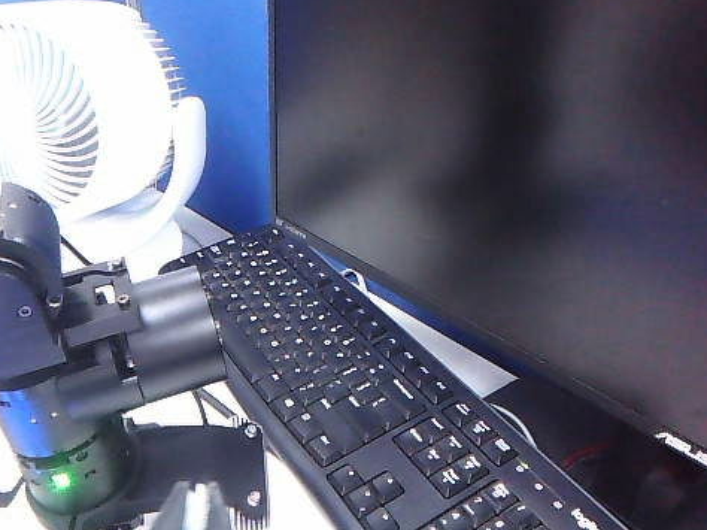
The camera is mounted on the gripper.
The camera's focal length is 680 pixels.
Moving the green indicator light which way, left or right, would make it more off-centre in the picture?
Answer:
left
To centre the green indicator light in view, should the wrist camera pan right or left?
Answer:
left
Suppose the planner flips the frame vertically. Which side, left or right, holds the monitor?
Answer:
right
For the monitor to come late in a sideways sweep across the picture, which side should the sweep start on, right or left?
Answer:
left
Which of the green indicator light or the monitor sits with a smaller gap to the image's lower border?
Answer:
the green indicator light
